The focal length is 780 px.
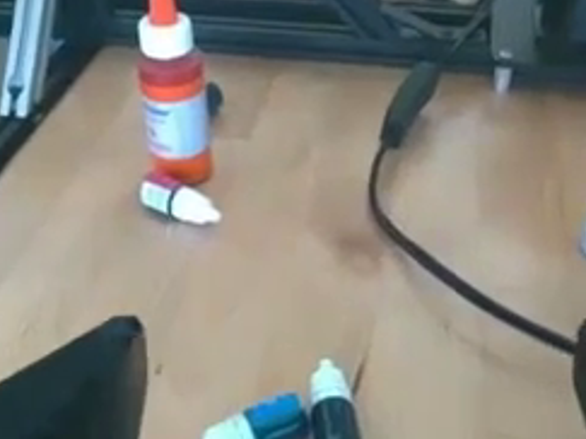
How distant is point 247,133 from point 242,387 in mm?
199

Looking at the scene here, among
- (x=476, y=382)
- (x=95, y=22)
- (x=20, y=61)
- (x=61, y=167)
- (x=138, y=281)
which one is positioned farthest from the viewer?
(x=95, y=22)

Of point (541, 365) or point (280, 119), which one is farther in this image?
point (280, 119)

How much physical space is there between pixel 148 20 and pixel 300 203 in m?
0.126

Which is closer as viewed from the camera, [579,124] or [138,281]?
[138,281]

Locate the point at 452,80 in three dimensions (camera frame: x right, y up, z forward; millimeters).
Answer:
(108, 94, 539)

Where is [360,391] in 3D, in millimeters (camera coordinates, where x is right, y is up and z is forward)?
(29, -73, 336)

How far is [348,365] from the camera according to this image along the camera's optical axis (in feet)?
1.136

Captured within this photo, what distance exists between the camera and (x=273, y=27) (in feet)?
1.858

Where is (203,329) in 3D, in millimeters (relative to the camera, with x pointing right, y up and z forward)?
(-41, -51, 365)

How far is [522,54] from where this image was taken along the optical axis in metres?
0.522

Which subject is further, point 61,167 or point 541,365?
point 61,167

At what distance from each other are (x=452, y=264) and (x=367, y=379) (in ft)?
0.287

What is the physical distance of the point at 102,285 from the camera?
1.275 feet

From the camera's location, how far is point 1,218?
43.5cm

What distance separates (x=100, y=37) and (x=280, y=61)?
0.445ft

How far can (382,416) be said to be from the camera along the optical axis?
1.066ft

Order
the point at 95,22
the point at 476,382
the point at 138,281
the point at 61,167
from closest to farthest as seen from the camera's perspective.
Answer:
the point at 476,382, the point at 138,281, the point at 61,167, the point at 95,22

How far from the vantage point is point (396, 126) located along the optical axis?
0.470m

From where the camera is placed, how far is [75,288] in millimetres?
389

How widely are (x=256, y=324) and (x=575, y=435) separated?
0.478 ft

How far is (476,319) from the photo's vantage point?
0.366m

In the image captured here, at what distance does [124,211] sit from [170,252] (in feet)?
0.148
